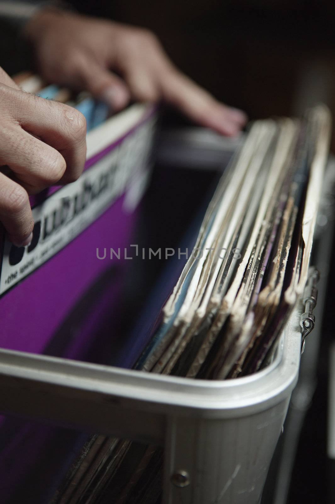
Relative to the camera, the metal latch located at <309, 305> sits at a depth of 442 mm.
